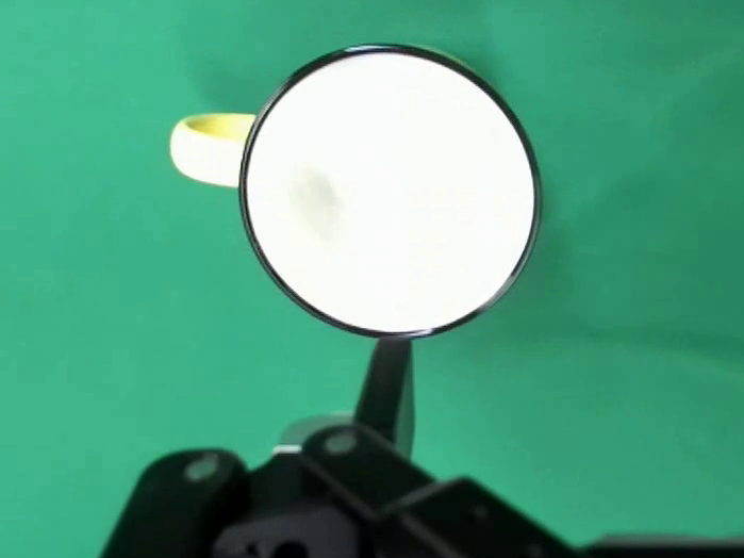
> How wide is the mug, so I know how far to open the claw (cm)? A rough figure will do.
10
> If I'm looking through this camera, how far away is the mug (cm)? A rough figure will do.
25
